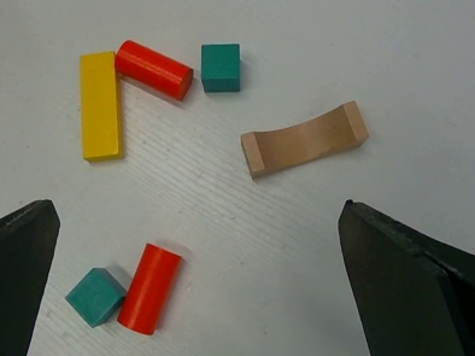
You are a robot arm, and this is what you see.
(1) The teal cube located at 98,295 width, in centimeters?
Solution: 2.8 centimeters.
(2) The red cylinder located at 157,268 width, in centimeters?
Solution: 2.3 centimeters.
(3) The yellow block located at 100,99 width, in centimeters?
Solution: 2.7 centimeters.
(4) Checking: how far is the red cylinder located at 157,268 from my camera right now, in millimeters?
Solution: 283 millimeters.
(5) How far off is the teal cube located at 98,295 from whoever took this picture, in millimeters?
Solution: 281 millimeters.
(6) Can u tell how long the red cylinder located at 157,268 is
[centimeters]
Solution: 4.8 centimeters.
